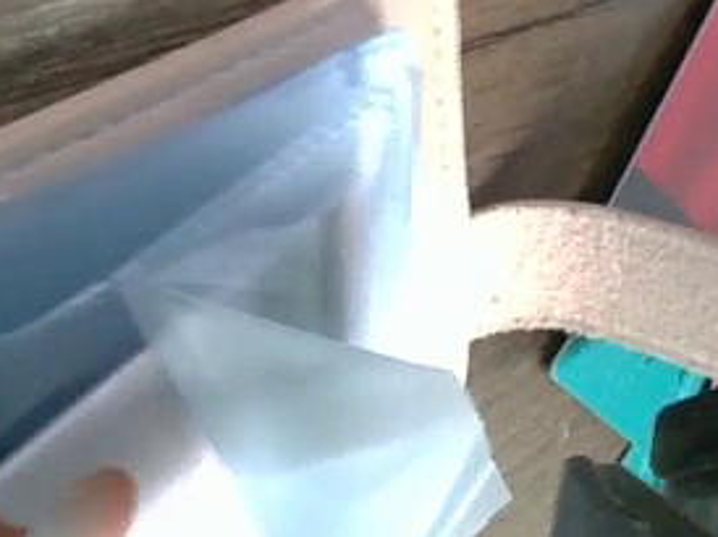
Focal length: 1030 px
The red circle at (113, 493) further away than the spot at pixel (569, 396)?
no
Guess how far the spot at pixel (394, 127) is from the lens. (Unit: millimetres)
approximately 114 millimetres
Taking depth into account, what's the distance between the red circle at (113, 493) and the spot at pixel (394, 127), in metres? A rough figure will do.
approximately 0.05 metres
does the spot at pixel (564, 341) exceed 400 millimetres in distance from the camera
no
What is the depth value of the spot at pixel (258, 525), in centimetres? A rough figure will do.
approximately 11 centimetres
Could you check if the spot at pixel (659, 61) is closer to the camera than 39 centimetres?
yes
